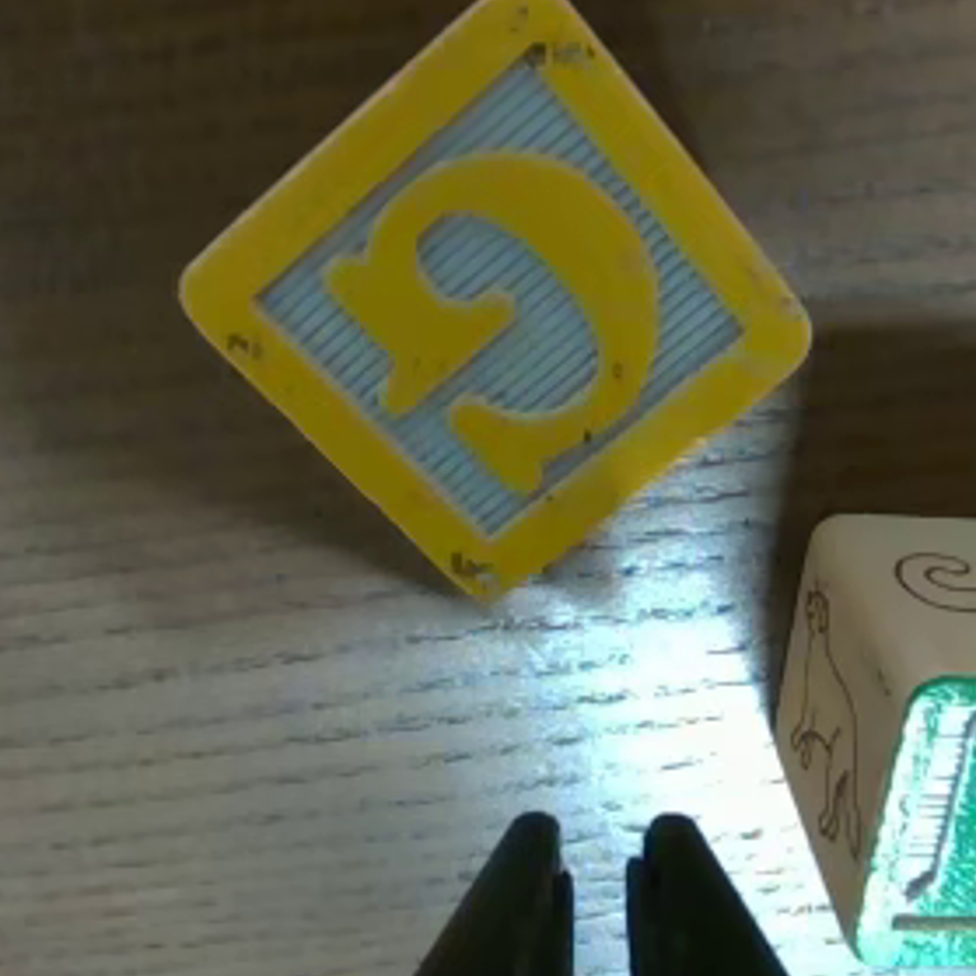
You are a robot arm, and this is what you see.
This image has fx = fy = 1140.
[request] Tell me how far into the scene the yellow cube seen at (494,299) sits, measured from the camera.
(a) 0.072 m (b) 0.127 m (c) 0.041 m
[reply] a
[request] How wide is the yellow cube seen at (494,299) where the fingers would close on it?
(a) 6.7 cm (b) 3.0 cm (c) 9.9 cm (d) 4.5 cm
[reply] b
